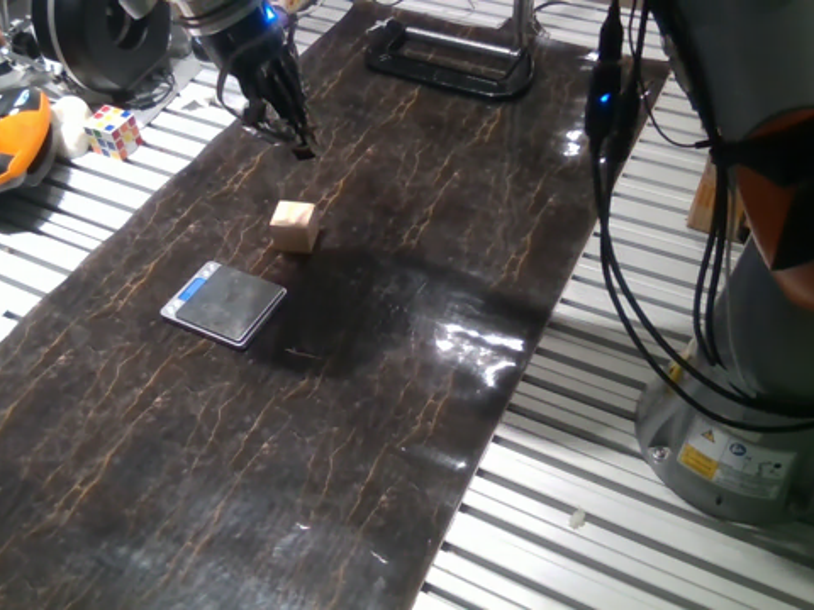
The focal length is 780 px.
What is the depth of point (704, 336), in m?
0.703
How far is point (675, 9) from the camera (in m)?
0.500
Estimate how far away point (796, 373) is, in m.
0.656
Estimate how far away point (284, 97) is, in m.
0.784
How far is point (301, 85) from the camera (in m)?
0.830
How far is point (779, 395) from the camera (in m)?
0.662
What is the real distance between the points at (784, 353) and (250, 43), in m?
0.547
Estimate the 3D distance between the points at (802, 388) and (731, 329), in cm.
7.4
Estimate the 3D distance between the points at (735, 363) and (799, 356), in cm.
5.0
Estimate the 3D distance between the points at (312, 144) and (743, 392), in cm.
50.0
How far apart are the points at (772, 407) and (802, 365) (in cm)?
4.4
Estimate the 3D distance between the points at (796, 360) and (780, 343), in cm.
1.8
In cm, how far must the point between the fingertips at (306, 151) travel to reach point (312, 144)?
1.0
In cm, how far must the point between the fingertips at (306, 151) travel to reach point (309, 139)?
1.4
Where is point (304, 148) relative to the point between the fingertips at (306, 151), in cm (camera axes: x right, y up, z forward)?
0.1, 0.0, -1.9
